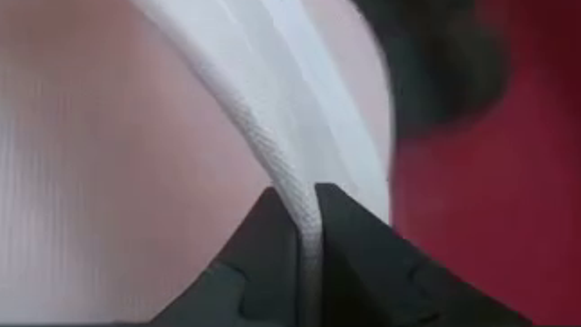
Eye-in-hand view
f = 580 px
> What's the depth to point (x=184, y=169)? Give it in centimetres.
12.7 cm
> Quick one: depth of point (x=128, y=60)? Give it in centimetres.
12.8 cm
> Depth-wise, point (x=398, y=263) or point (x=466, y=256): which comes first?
Point (x=398, y=263)
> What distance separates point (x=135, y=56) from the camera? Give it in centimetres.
12.8 cm
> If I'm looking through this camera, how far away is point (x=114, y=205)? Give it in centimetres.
12.7 cm
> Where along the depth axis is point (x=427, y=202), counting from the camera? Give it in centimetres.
50.1 cm
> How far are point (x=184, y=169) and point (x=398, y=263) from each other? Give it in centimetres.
6.4 cm
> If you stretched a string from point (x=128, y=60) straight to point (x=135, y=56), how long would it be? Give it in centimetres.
0.2 cm
